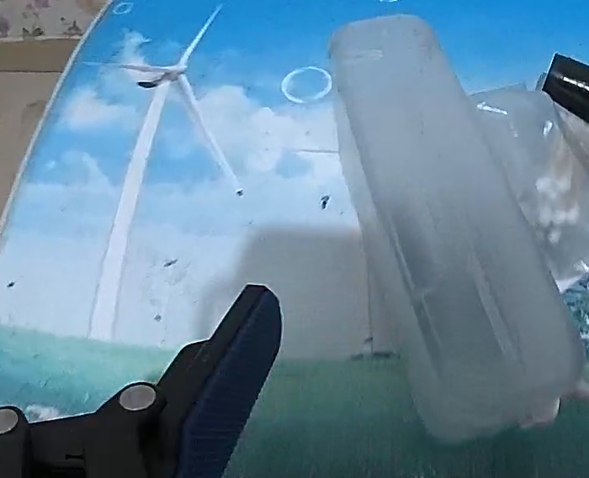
1. How far apart are point (544, 207) and point (320, 77) in real space, point to point?
11.8 centimetres
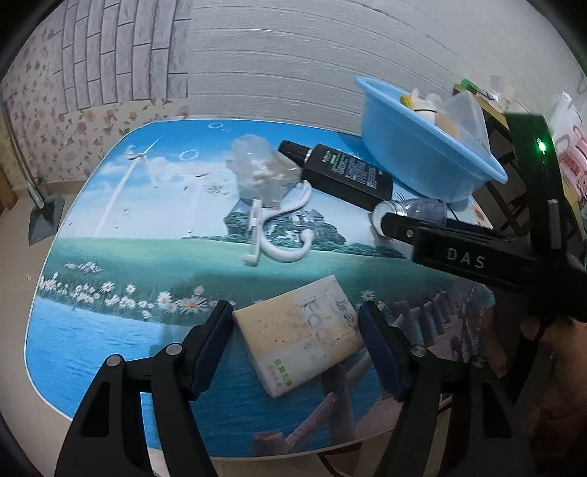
2. How far apart are point (336, 197) and point (227, 313) in real space, point to point?
14.9 centimetres
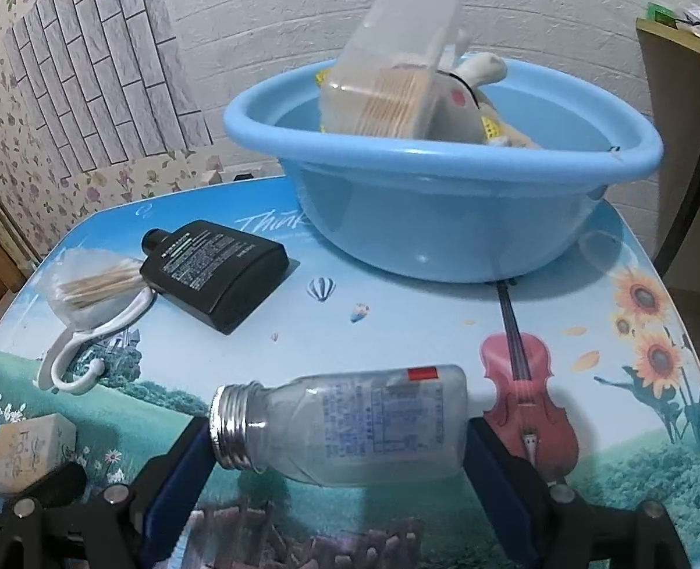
3. How far apart are point (639, 373) and point (170, 183) in real space, point to point?
99.7 centimetres
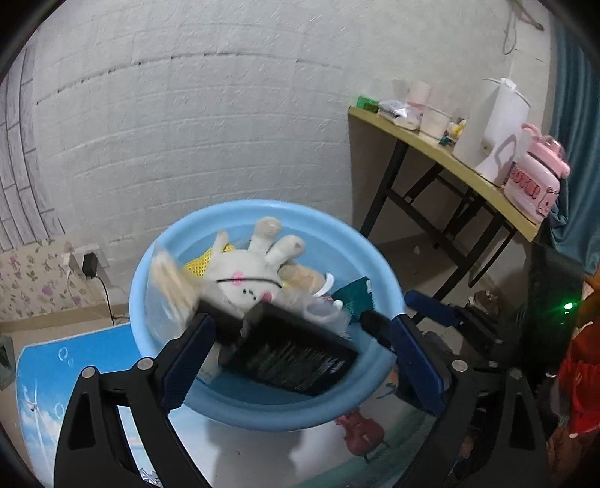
4. How far apart are point (213, 218) and point (321, 240) in real space, point to point?
13.6 centimetres
